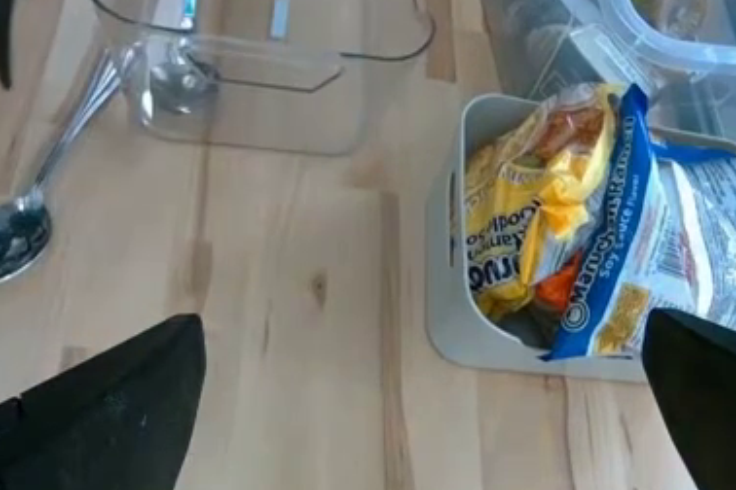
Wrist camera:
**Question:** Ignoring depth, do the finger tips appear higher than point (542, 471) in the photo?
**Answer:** Yes

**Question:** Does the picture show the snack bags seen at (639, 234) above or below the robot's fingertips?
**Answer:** Above

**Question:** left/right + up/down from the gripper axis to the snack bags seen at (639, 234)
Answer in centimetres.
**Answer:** 10.9 centimeters right and 4.4 centimeters down

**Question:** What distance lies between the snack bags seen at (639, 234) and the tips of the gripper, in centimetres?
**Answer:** 21.3 centimeters

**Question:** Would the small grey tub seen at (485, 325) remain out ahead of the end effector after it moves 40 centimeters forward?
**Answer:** No

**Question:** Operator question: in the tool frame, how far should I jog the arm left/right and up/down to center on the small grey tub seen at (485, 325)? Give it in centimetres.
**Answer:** 4.0 centimeters right and 8.9 centimeters down

